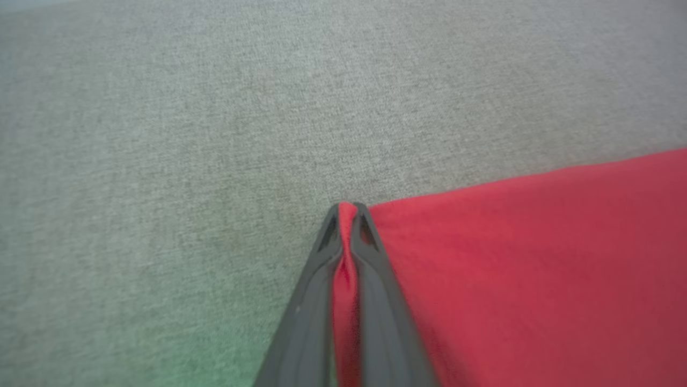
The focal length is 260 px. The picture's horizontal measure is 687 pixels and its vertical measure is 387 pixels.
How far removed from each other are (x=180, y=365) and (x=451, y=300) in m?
0.09

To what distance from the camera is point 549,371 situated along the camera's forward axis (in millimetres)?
84

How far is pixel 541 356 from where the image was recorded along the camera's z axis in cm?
8.6

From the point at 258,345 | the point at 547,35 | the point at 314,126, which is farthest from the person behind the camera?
the point at 547,35

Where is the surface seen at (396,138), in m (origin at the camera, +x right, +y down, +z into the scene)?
(0.021, -0.028, 0.108)

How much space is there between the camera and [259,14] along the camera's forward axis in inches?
5.09

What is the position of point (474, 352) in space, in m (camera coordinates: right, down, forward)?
(0.044, 0.050, 0.086)

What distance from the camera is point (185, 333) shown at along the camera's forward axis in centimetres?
8.1

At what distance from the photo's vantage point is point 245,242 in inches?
3.57

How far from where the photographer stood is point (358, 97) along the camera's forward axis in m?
0.11

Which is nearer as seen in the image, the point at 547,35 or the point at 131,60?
the point at 131,60

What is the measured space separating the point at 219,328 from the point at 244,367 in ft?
0.05

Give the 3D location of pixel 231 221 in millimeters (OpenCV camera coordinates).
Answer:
(-41, 6, 93)

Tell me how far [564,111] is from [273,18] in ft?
0.50

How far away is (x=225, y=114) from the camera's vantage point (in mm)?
106

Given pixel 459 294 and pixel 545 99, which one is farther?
pixel 545 99

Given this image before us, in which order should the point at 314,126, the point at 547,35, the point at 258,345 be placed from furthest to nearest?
the point at 547,35
the point at 314,126
the point at 258,345

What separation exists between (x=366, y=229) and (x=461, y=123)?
0.07 metres

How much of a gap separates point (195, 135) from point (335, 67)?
6.8 cm

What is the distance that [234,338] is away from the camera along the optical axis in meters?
0.08

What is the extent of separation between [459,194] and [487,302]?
0.04m

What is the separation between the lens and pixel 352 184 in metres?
0.10
